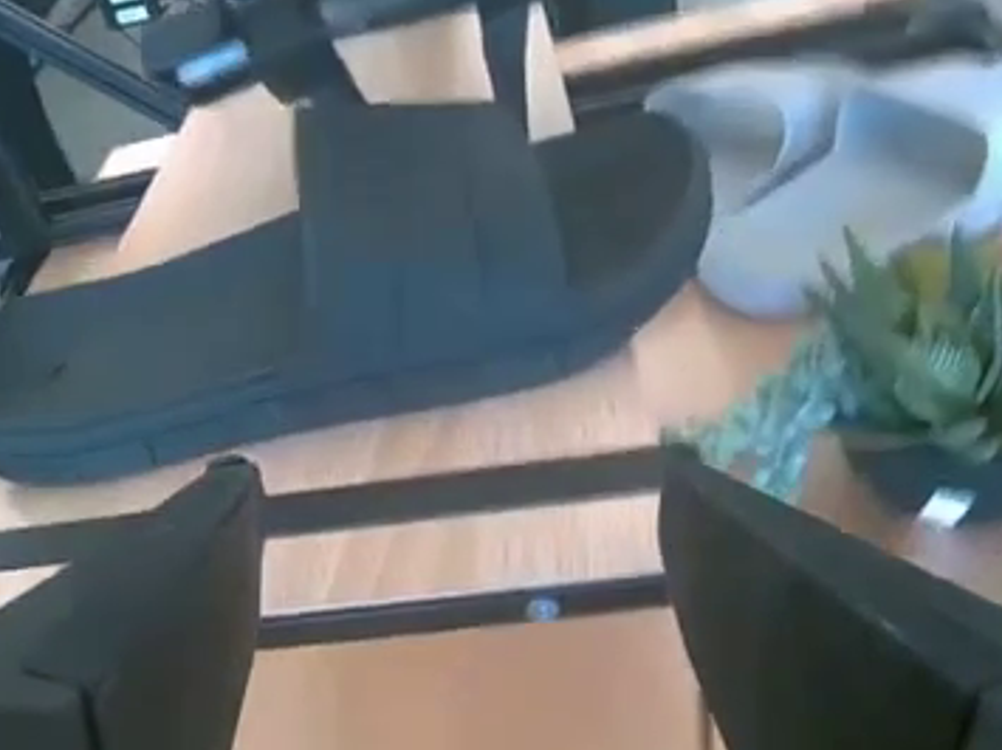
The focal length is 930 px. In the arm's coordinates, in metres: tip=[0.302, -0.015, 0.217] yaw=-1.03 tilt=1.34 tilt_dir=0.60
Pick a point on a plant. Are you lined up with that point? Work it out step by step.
Plant: at (983, 373)
Where the gripper would land, going straight down: below the image
Gap right in the image ≈ 0.152 m
Gap up in the image ≈ 0.166 m
Image right, in the arm's axes = (cos(yaw), sin(yaw)) = (cos(-1.03), sin(-1.03)) = (0.515, -0.857)
Image up, in the arm's axes = (-sin(yaw), cos(yaw)) = (0.857, 0.515)
Move = gap right × image right + gap up × image up = 0.152 × (0.515, -0.857) + 0.166 × (0.857, 0.515) = (0.221, -0.045) m
New position = tip + move = (0.302, -0.015) + (0.221, -0.045) = (0.523, -0.060) m
Length of the move = √(0.221² + (-0.045)²) = 0.226 m
Lined up (within 0.02 m)? 0.226 ≥ 0.02, so no
